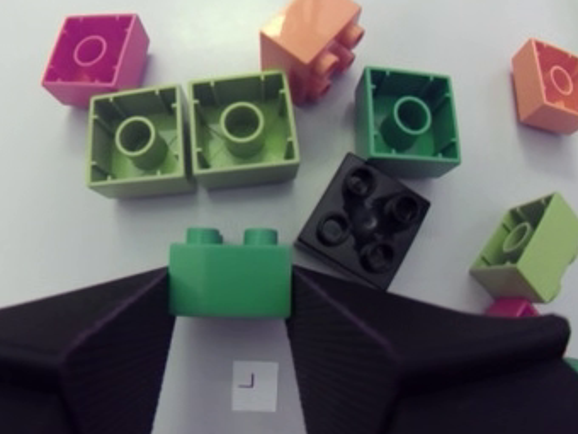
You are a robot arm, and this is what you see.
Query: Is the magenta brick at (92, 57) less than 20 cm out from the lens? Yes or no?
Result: yes
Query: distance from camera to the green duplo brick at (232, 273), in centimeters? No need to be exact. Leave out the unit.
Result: 9
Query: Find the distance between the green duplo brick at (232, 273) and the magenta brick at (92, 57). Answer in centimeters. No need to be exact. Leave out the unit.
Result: 10
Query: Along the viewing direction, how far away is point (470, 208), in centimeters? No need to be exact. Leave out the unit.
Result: 14
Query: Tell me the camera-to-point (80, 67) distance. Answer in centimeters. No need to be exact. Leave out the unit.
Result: 12
